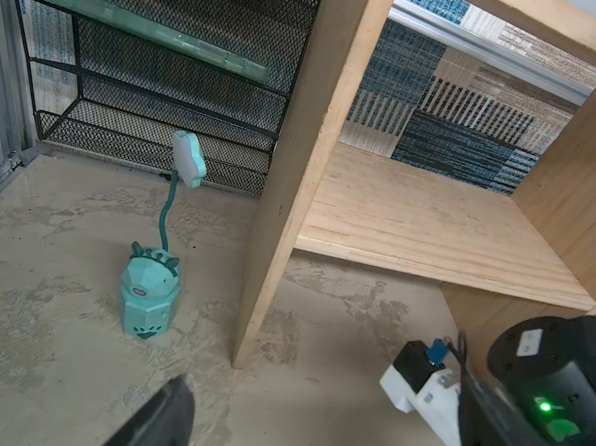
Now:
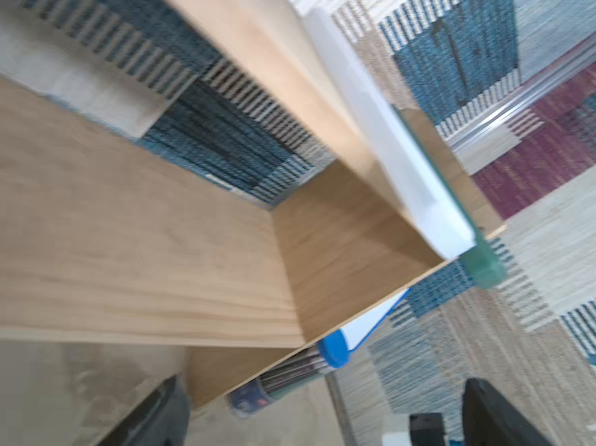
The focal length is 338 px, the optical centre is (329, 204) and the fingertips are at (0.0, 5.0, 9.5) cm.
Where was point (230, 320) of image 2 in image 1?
[509, 271]
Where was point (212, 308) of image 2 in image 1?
[489, 261]
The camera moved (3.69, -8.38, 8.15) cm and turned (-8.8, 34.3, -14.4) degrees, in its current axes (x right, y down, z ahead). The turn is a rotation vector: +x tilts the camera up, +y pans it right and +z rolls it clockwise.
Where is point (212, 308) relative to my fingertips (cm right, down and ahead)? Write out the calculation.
In image 1: (489, 261)
Lens distortion: small
Without the rotation = (489, 261) rotated by (8.8, -34.3, 14.4) degrees = (266, 215)
Disparity in y = 215 - 308 = -93 px
Pixels from centre = 215 - 204 = 11 px
Depth = (focal length · move down - pixels from centre · move ahead) / disparity = (338 · (-8.38) - 11 · 8.15) / (-93) = (-2832.44 - 89.65) / (-93) = -2922.09 / (-93) = 31.4 cm
Right of the camera ≈ -10.8 cm
Down from the camera ≈ 9.1 cm
From the fingertips = (right, down, depth) - fingertips = (-10.8, 9.1, 31.4) - (0.0, 5.0, 9.5) = (-10.8, 4.1, 21.9) cm
Between the fingers? no
